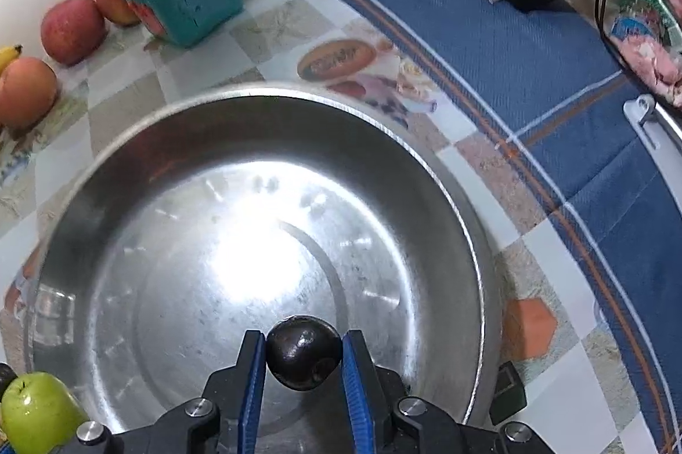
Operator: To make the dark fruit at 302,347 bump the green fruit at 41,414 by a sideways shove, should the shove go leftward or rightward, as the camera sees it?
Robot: Leftward.
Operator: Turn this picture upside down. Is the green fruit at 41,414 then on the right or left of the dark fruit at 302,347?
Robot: Right.
